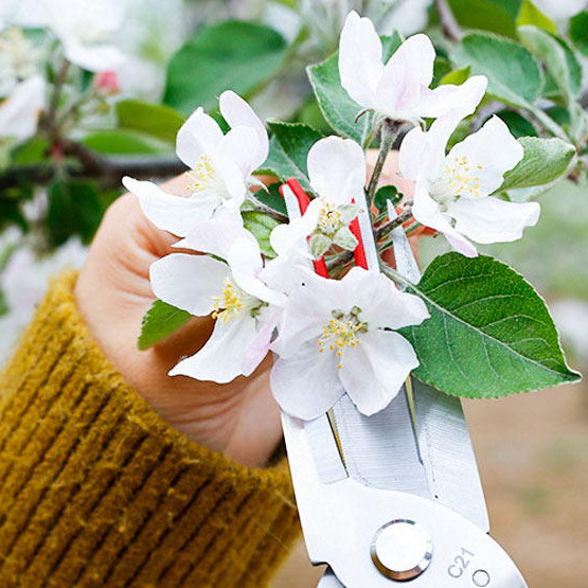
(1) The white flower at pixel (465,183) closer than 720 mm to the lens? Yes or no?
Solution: yes
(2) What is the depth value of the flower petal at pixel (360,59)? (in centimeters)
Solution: 35.4 cm
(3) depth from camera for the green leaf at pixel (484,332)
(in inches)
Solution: 14.1 in
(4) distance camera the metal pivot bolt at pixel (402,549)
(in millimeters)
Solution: 386 mm
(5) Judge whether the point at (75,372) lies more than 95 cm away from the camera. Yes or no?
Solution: no
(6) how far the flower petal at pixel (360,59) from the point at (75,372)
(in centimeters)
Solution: 16.7 cm
